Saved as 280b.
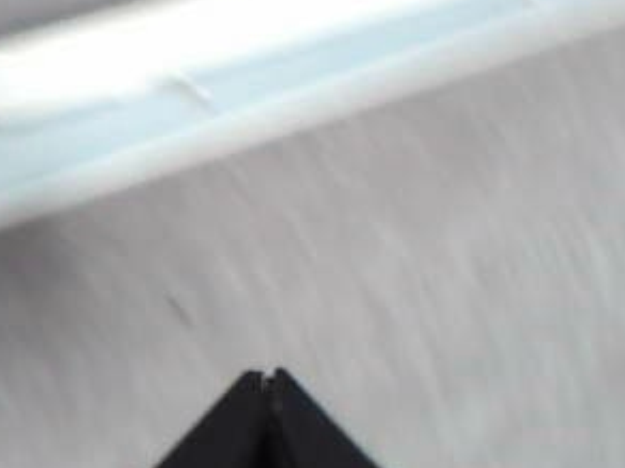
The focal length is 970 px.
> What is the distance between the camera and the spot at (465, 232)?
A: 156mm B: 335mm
B
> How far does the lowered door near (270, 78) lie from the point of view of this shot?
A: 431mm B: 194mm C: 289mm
C
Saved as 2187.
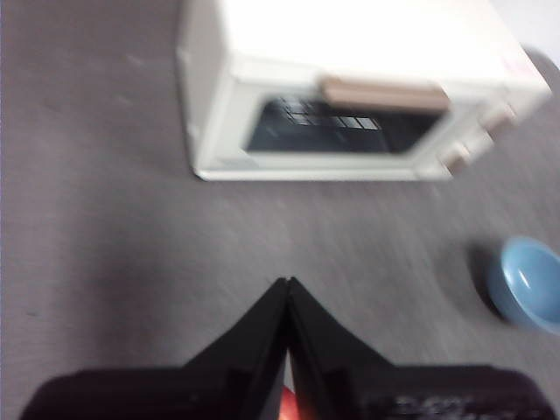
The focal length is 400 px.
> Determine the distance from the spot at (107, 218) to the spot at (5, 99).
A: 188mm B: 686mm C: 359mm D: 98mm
A
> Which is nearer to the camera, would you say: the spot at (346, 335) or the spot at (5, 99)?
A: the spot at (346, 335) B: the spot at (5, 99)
A
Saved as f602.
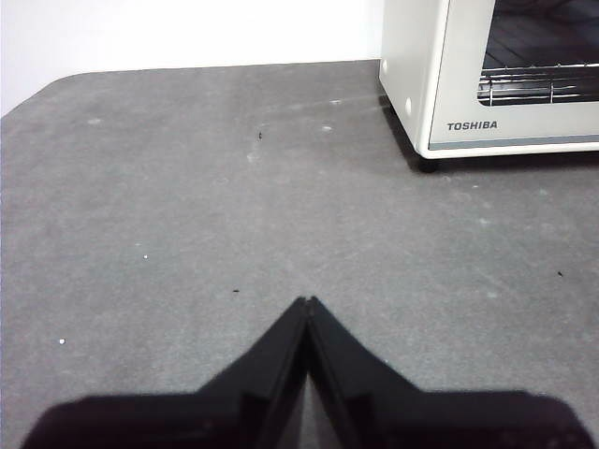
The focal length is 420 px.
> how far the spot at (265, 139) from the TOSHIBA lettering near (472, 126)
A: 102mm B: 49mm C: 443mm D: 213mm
D
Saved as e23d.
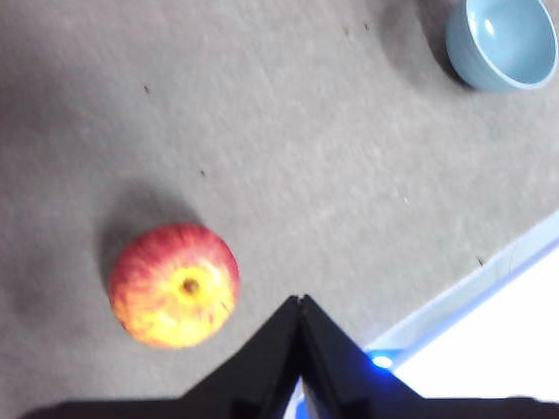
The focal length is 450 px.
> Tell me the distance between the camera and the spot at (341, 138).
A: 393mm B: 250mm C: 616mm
A
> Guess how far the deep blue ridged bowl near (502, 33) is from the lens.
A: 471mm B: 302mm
A
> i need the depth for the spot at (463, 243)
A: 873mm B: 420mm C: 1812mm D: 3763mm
B
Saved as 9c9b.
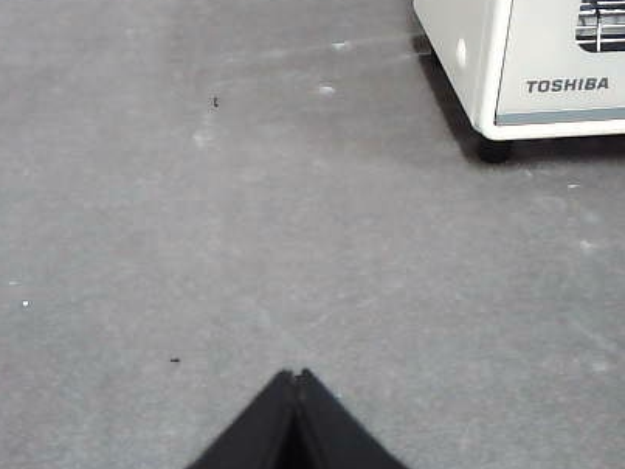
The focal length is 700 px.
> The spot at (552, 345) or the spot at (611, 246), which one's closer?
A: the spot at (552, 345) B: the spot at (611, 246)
A
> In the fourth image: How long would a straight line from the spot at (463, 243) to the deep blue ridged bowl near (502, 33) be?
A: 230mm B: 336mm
A
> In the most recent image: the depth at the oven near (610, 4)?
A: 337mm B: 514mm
A
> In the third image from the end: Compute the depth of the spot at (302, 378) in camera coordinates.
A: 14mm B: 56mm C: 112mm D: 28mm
C
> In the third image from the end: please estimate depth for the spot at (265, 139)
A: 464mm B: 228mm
A
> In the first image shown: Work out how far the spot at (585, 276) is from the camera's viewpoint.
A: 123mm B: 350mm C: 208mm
B
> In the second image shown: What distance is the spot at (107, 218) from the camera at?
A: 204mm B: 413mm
B
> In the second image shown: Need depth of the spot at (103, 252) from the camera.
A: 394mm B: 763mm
A
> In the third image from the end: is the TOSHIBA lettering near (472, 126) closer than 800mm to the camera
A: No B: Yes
B
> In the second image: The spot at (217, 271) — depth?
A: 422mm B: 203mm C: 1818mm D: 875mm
A
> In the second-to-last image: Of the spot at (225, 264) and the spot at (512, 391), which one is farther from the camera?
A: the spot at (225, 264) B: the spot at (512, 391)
B
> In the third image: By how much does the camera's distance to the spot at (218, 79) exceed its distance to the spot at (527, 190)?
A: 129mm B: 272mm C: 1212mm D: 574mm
B
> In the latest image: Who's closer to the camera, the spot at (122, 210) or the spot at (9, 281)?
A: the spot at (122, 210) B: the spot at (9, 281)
B
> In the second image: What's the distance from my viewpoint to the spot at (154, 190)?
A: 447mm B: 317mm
A
